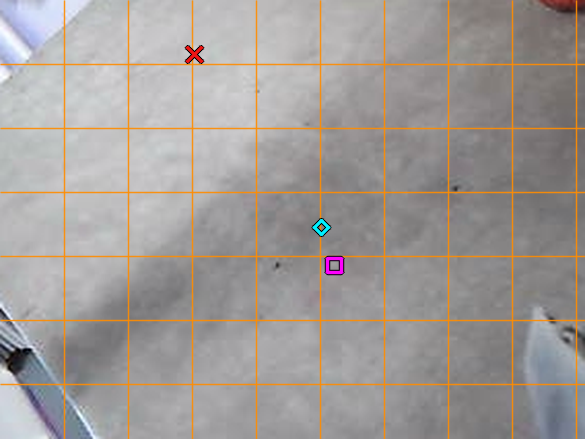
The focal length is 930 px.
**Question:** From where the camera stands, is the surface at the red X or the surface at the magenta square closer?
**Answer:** surface at the magenta square

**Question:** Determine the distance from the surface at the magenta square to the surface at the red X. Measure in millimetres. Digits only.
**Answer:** 300

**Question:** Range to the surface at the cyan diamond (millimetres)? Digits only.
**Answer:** 586

